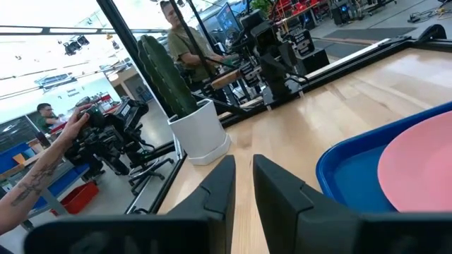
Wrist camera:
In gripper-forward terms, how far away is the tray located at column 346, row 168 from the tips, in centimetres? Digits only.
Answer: 20.2
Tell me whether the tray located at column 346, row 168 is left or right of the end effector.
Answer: right
